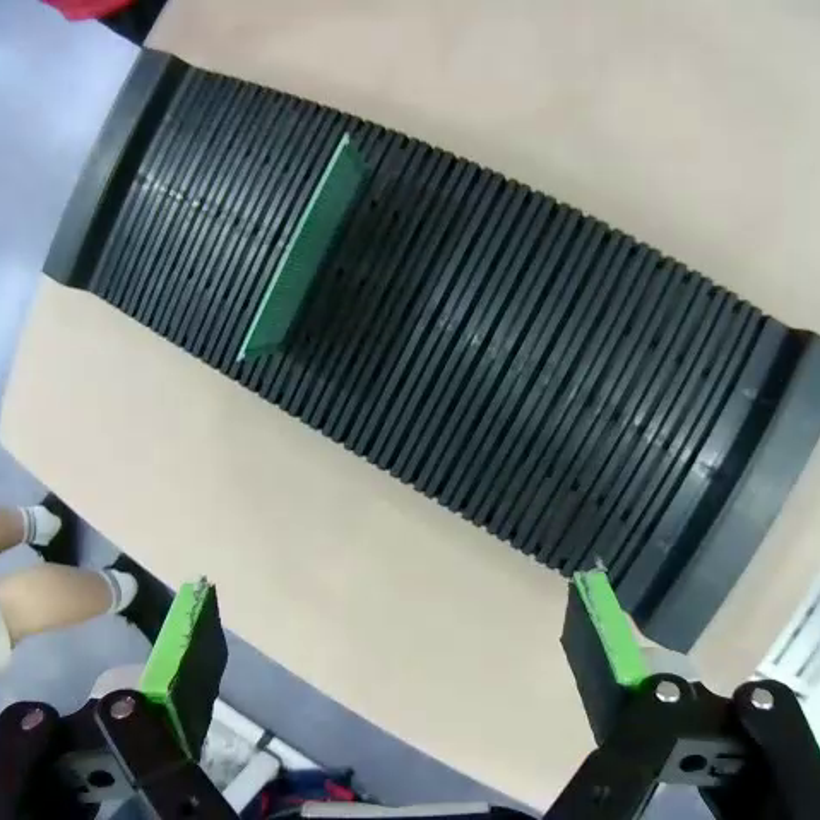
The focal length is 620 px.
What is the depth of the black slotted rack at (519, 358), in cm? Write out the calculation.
Physical size ≈ 17.8 cm
Edge pixels: (366, 458), (514, 182)
Size in the image = sqrt((514 - 366)^2 + (458 - 182)^2) = 313 px
Depth = focal length * physical size / size in the image = 620 * 17.8 / 313 = 35.3 cm
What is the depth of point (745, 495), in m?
0.28
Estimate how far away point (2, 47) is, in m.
1.55
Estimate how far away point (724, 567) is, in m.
0.28
